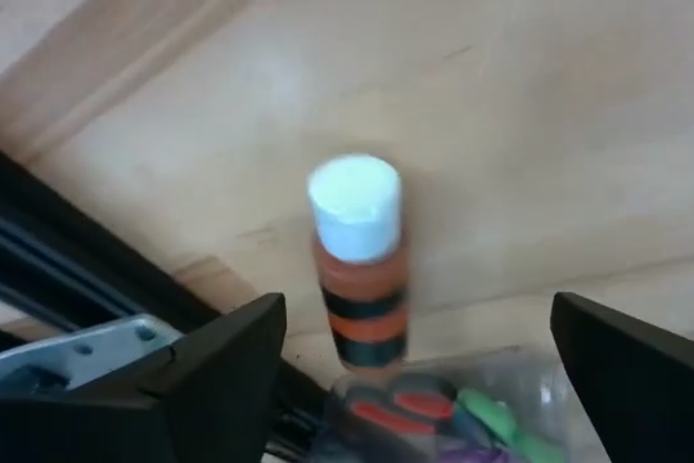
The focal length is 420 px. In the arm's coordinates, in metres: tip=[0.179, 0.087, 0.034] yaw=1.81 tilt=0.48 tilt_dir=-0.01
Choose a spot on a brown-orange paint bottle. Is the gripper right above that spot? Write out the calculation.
Brown-orange paint bottle: pixel (355, 184)
Going straight down, the gripper lands at: (430, 188)
Error right in the image: about -0.023 m
Error up in the image: about 0.011 m
Image right, in the arm's axes = (cos(yaw), sin(yaw)) = (cos(1.81), sin(1.81)) = (-0.237, 0.972)
Image up, in the arm's axes = (-sin(yaw), cos(yaw)) = (-0.972, -0.237)
Move = error right * image right + error up * image up = -0.023 * (-0.237, 0.972) + 0.011 * (-0.972, -0.237) = (-0.005, -0.025) m
New position = tip + move = (0.179, 0.087) + (-0.005, -0.025) = (0.174, 0.062) m
Distance to move = sqrt((-0.005)^2 + (-0.025)^2) = 0.025 m
Lined up (within 0.02 m)? 0.025 >= 0.02, so no
